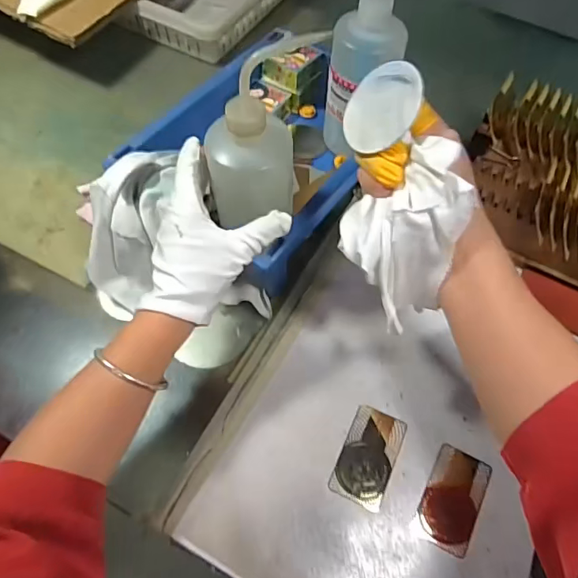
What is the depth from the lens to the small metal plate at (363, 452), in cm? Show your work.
Edge pixels: (384, 413), (352, 502)
Real size across the view ≈ 8.6 cm
Apparent size = √((384 − 352)² + (502 − 413)²) = 95 px
Focal length ≈ 460 px
Distance from the camera = focal length × real size ÷ apparent size = 460 × 8.6 ÷ 95 = 41.6 cm
